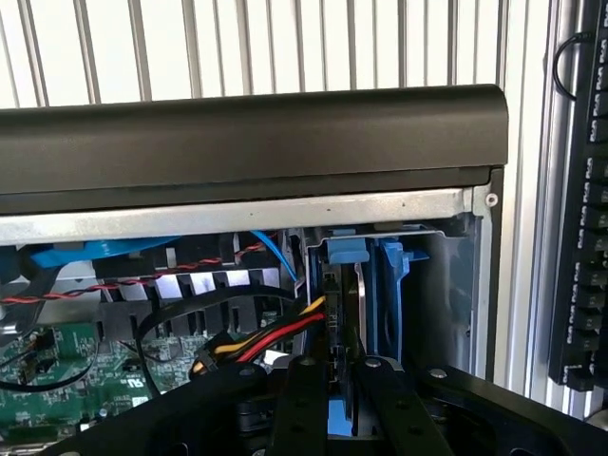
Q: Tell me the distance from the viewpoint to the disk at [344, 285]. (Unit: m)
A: 0.166 m
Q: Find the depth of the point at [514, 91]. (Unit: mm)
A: 303 mm
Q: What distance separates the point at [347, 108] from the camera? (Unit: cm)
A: 13.5 cm
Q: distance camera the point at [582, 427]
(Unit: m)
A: 0.076 m
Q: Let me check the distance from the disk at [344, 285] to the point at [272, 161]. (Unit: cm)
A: 6.5 cm
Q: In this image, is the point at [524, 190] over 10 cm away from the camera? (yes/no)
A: yes
